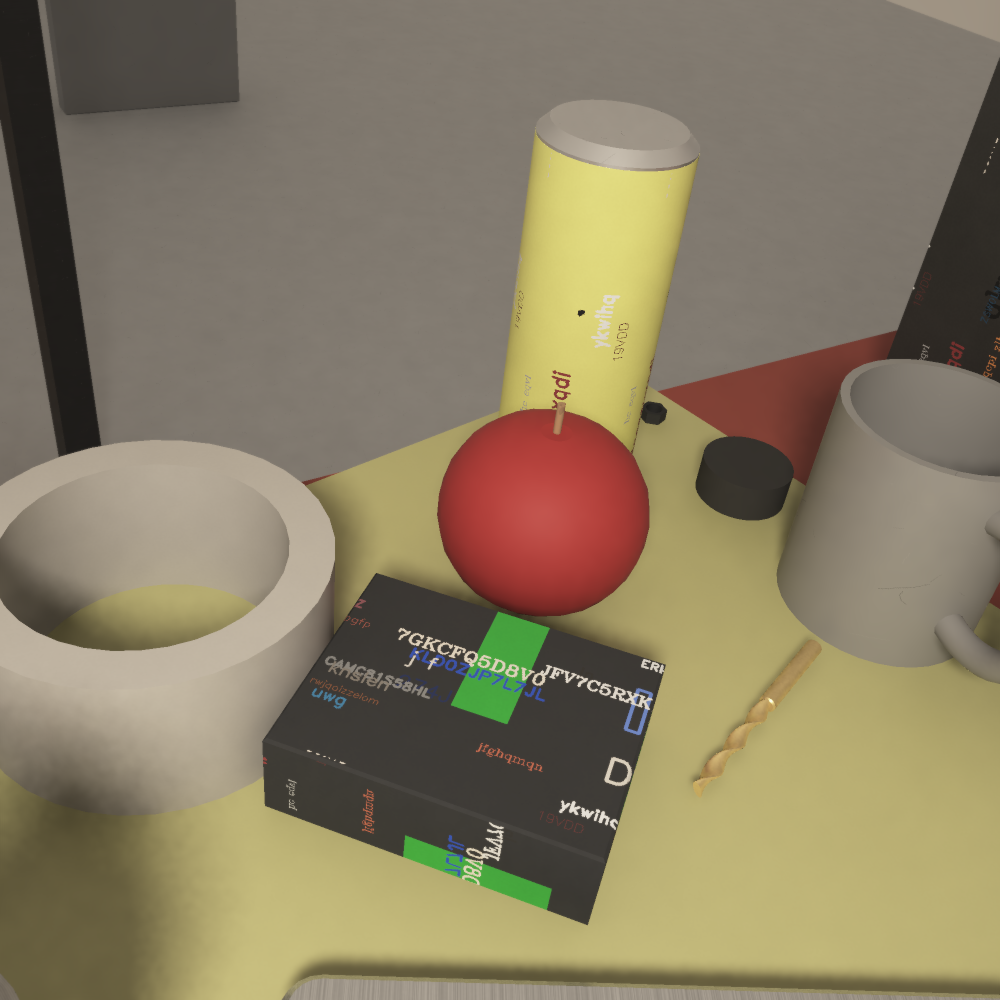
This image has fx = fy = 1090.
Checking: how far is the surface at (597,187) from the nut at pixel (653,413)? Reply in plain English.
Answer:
Straight-line distance, the surface at (597,187) to the nut at pixel (653,413): 14.0 cm.
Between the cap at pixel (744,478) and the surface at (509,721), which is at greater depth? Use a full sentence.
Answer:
From the camera's viewpoint, the farther of the cap at pixel (744,478) and the surface at (509,721) is the cap at pixel (744,478).
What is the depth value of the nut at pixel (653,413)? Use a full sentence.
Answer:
The camera is separated from the nut at pixel (653,413) by 45.4 cm.
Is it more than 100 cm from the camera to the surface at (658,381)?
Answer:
yes
